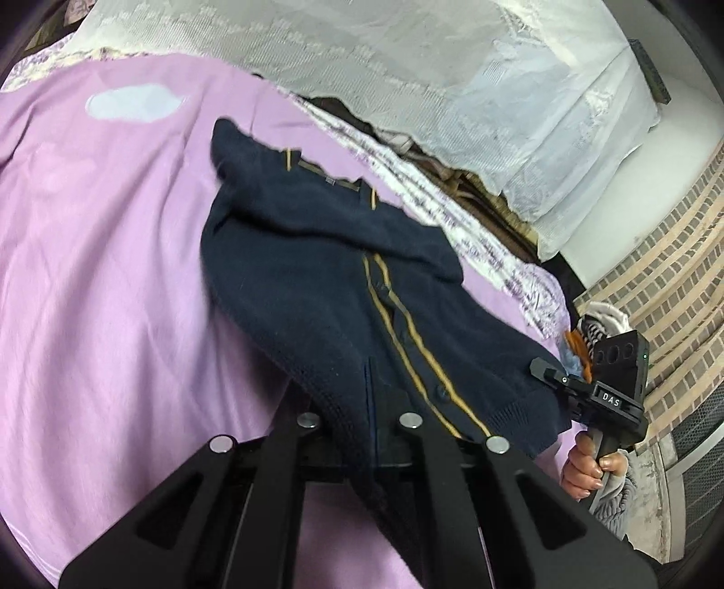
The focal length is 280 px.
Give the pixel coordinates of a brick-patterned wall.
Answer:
(670, 272)

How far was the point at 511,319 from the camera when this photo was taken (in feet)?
1.593

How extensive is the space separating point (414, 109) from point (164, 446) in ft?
2.713

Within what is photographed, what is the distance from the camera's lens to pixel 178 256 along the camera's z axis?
16.4 centimetres

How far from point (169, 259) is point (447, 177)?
82.3cm

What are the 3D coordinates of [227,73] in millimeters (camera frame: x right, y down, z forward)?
(-286, -491, 413)

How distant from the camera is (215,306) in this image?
16.6 centimetres

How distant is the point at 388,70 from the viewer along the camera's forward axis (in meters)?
0.554

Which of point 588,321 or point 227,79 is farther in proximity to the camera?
point 588,321

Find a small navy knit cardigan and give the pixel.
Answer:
(326, 290)

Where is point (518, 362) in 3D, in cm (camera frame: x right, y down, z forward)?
(15.7, 6.4, 23.6)

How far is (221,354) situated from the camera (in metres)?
0.153

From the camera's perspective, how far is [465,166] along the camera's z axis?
0.720m

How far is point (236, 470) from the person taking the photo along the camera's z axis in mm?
65

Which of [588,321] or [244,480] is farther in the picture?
[588,321]

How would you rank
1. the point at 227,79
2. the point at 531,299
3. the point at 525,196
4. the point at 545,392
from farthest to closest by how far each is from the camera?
the point at 525,196
the point at 531,299
the point at 227,79
the point at 545,392

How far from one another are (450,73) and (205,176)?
2.299 ft

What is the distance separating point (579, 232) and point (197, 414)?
1.296 metres

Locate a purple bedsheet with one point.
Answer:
(100, 281)

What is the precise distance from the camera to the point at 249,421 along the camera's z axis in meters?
0.140
